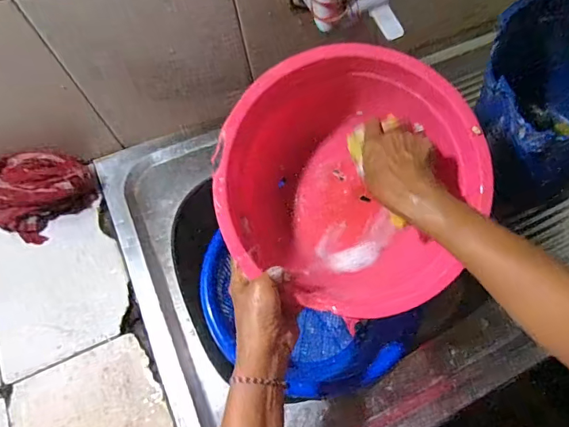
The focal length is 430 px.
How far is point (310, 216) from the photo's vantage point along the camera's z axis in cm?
52.6

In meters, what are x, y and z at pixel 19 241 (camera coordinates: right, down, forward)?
(-0.332, 0.038, 0.612)

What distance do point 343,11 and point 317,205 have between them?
230 millimetres

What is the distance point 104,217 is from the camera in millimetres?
624

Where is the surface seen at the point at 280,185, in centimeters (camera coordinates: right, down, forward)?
(-0.1, -3.3, 52.6)

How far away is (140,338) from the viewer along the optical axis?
21.28 inches

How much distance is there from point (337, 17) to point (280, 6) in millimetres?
95

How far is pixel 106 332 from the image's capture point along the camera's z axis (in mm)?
551

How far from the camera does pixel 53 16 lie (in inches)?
19.00

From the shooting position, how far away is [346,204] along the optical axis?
1.701 feet

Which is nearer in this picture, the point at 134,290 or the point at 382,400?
the point at 382,400

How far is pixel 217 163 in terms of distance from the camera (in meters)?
0.427

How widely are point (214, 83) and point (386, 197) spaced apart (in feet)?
1.083

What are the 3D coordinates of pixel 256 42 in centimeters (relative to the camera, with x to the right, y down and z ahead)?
(-3.2, -22.9, 59.1)

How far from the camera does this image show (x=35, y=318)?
56.8cm

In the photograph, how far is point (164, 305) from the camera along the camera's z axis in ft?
1.834

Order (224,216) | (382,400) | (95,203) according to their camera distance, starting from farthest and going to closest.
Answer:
(95,203) → (382,400) → (224,216)

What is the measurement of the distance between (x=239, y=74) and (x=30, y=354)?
0.429m

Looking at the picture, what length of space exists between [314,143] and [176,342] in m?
0.292

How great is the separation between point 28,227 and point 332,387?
0.440 meters

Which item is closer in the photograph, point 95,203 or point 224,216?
point 224,216

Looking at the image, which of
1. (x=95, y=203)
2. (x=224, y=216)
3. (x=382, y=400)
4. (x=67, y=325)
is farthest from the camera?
(x=95, y=203)
